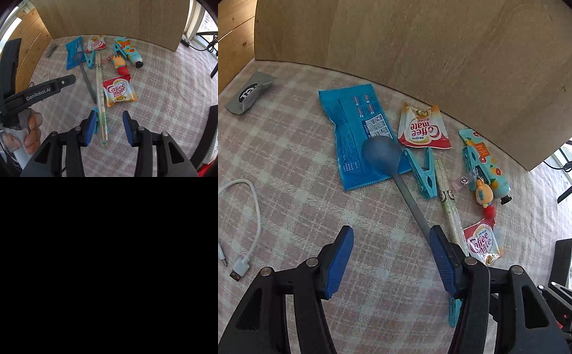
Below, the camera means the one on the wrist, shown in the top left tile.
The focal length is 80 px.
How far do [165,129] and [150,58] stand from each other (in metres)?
0.16

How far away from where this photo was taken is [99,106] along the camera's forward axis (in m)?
0.16

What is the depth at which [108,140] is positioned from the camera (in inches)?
5.82

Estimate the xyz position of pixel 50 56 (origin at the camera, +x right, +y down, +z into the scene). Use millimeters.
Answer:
(-247, -145, 271)

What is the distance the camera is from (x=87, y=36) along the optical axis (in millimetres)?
236

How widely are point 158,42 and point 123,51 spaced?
0.324ft

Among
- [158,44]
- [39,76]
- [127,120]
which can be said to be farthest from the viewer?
[39,76]

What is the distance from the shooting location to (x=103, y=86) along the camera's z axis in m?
0.17

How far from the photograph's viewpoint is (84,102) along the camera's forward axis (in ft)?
0.59

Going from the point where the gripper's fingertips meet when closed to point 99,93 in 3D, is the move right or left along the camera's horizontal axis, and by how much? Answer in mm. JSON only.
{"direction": "left", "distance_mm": 20}

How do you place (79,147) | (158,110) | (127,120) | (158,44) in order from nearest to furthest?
(79,147)
(127,120)
(158,110)
(158,44)

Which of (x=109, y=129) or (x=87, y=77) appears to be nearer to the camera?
(x=109, y=129)

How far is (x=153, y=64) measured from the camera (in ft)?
0.53

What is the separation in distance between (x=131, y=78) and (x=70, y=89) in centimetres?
15.0

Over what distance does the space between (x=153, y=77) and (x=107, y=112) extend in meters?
0.12

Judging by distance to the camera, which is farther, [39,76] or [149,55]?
[39,76]

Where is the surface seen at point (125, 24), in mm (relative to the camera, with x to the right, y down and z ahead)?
(41, -166, 158)

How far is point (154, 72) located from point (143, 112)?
0.09 metres

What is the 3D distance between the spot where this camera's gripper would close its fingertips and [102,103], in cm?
4.0

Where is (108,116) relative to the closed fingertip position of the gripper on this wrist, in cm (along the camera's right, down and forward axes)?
(-0.2, 1.4, 3.1)

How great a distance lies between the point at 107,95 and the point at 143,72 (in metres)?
0.09

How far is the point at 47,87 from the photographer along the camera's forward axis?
82 millimetres

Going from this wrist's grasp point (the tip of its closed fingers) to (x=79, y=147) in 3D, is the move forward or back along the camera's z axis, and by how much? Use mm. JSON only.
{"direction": "back", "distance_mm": 76}

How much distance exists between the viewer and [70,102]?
0.622 feet

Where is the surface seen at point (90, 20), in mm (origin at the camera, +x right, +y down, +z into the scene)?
(-57, -208, 179)

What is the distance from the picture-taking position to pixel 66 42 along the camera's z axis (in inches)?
10.40
